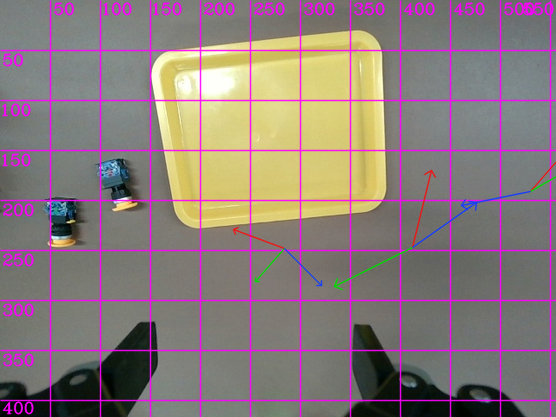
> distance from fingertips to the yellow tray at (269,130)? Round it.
41 cm
